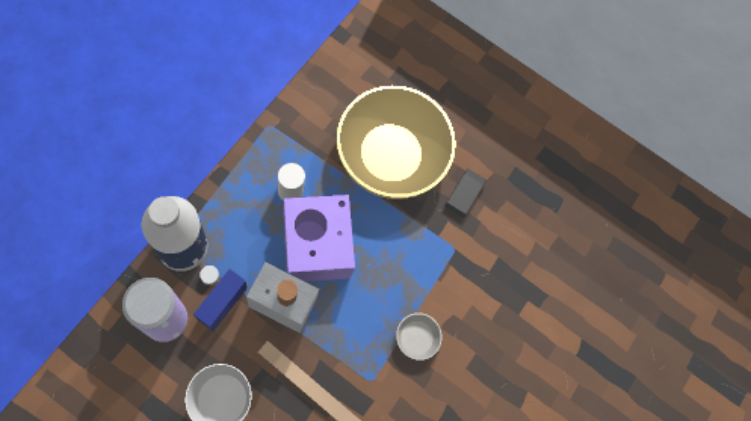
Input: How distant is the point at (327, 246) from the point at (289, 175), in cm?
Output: 10 centimetres
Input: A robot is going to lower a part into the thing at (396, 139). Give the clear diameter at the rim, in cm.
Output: 14 centimetres
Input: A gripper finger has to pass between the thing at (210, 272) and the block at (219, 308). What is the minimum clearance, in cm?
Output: 1 centimetre
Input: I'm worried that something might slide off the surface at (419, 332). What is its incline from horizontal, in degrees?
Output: 1 degree
